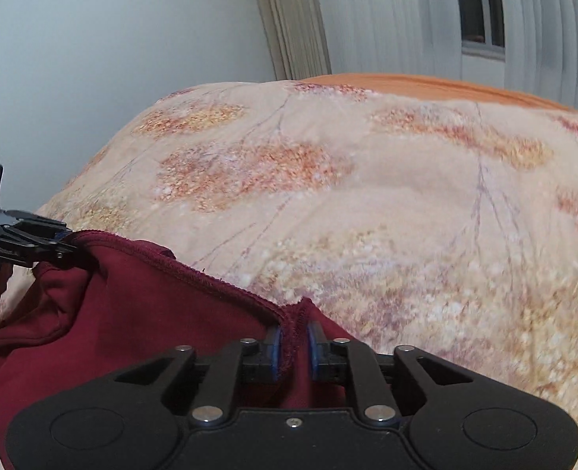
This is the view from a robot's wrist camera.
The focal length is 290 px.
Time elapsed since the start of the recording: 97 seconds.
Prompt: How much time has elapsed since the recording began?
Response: The elapsed time is 97 seconds.

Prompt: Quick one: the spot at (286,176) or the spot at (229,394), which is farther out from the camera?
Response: spot at (286,176)

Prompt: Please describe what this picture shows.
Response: A black gripper is positioned over a dark red piece of fabric lying on a pale, floral-patterned cloth surface, while another black gripper holds the fabric at the left and pale curtains hang in the background.

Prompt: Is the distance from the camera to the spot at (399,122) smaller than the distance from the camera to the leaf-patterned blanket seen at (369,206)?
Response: no

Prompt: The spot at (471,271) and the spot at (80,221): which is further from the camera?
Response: spot at (80,221)

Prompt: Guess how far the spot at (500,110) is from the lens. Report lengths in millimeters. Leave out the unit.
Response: 390

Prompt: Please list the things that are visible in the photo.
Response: Dark red fabric, floral-patterned cloth, black grippers, curtains, window, wall

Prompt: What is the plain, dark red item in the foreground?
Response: It is a piece of cloth, possibly a garment.

